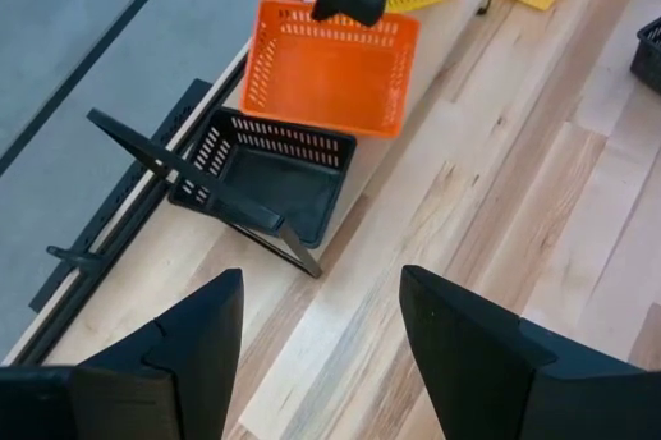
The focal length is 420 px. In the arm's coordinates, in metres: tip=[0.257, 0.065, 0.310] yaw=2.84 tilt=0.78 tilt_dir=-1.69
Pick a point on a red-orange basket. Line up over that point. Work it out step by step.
Red-orange basket: at (327, 67)
Going straight down, the gripper lands at: (354, 366)
Offset right in the image ≈ -0.006 m
Offset up in the image ≈ 0.298 m
Image right, in the arm's axes = (cos(yaw), sin(yaw)) = (cos(2.84), sin(2.84)) = (-0.955, 0.297)
Image up, in the arm's axes = (-sin(yaw), cos(yaw)) = (-0.297, -0.955)
Move = offset right * image right + offset up * image up = -0.006 * (-0.955, 0.297) + 0.298 * (-0.297, -0.955) = (-0.083, -0.286) m
Target = tip + move = (0.257, 0.065) + (-0.083, -0.286) = (0.174, -0.221) m
Distance to move = sqrt((-0.083)^2 + (-0.286)^2) = 0.298 m
Lined up to begin with (within 0.02 m)? 0.298 >= 0.02, so no
